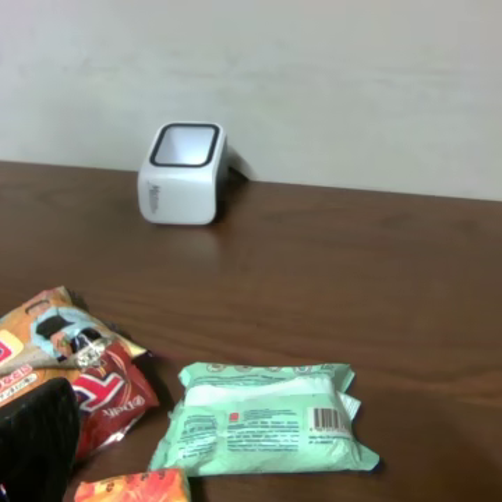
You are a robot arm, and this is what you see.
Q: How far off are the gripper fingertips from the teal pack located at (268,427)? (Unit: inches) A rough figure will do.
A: About 7 in.
